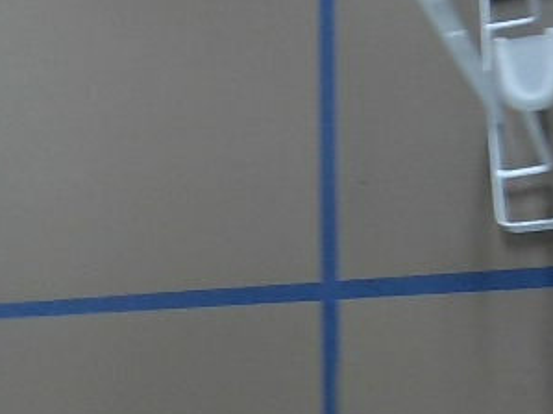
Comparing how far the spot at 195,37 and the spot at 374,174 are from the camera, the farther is the spot at 195,37.
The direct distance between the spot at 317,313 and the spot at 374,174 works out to 8 centimetres.
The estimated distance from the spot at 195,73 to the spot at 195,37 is 2 centimetres.
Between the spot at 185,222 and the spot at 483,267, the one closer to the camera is the spot at 483,267.
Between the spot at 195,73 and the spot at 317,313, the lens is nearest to the spot at 317,313.
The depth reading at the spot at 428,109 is 45 centimetres.
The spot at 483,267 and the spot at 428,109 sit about 9 centimetres from each other.
